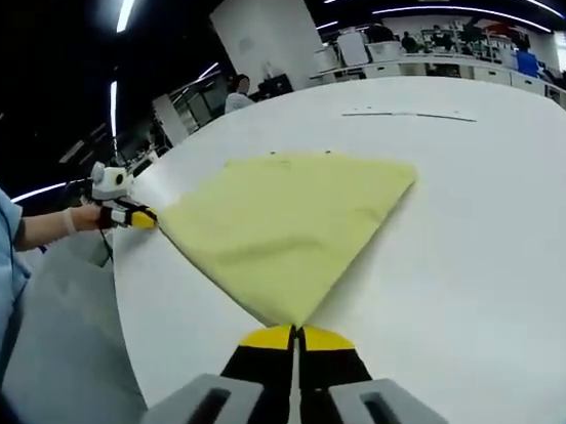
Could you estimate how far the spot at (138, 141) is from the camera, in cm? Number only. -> 446.9
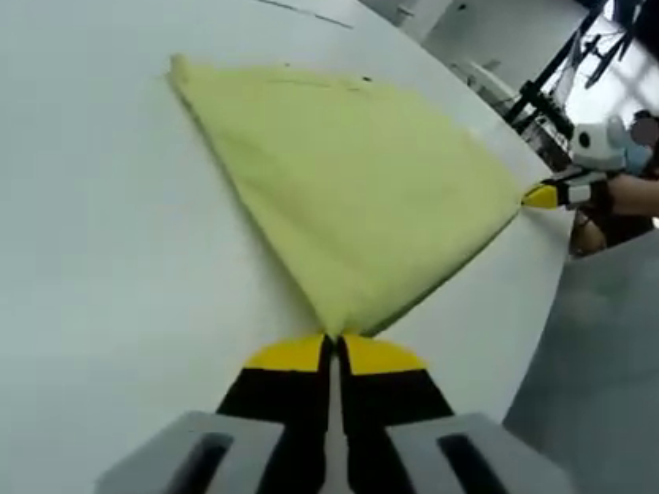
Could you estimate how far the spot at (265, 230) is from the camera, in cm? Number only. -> 15.5
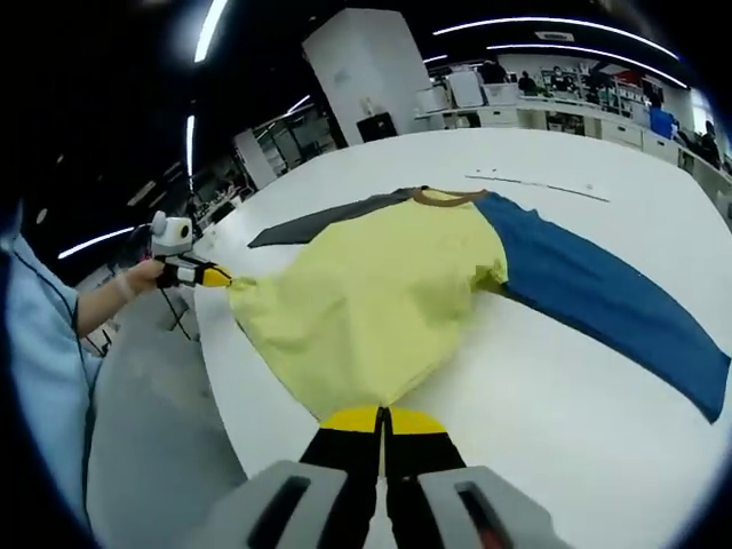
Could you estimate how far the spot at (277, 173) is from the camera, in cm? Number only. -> 488.7
